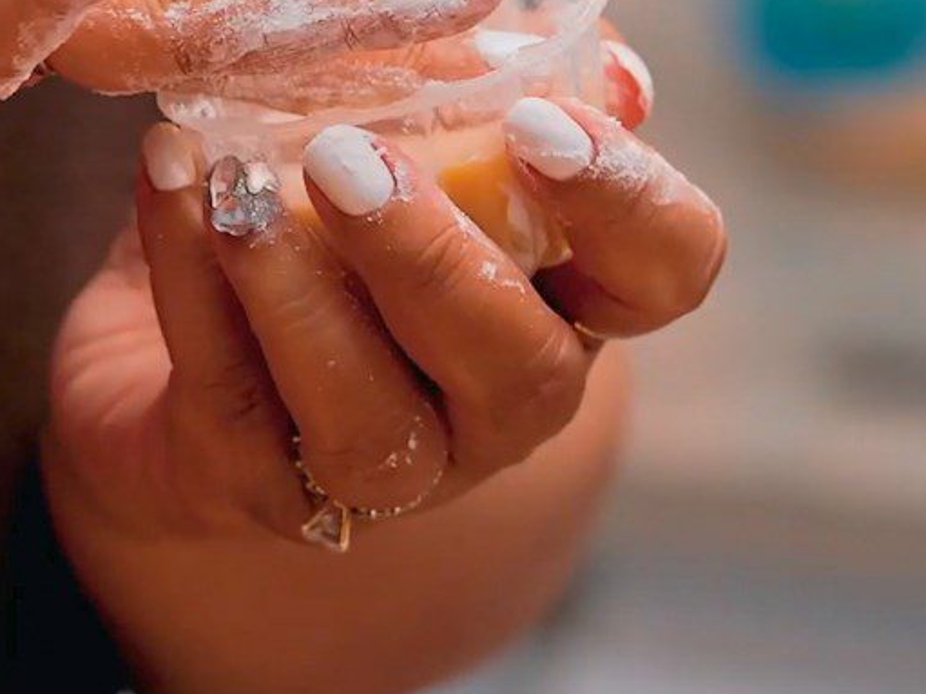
Not the length, the width: how wide is the gold ring at 341,513 (centimetres)? Roughly is fine.

2 centimetres.

What is the distance between the camera and the gold ring at 341,513 (centimetres)? Roughly is fine.

45 centimetres.

How far back from the lens is the plastic cup (centimetres)? Roughly is fine.

43 centimetres.

